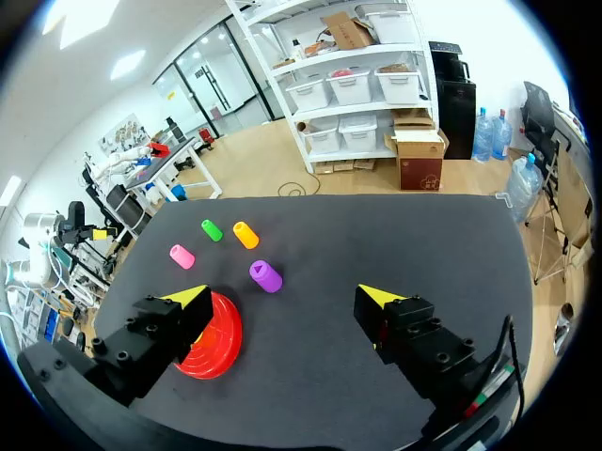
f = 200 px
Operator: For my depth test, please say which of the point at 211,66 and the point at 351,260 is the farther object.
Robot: point at 211,66
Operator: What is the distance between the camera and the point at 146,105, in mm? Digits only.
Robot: 3069
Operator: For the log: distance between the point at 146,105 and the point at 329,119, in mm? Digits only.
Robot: 4269
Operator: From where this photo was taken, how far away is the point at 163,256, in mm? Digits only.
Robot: 509
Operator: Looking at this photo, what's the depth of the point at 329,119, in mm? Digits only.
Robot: 1566
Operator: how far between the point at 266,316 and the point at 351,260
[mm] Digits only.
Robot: 162
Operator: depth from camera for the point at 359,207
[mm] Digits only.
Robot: 368
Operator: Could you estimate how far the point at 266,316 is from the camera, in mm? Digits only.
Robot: 290
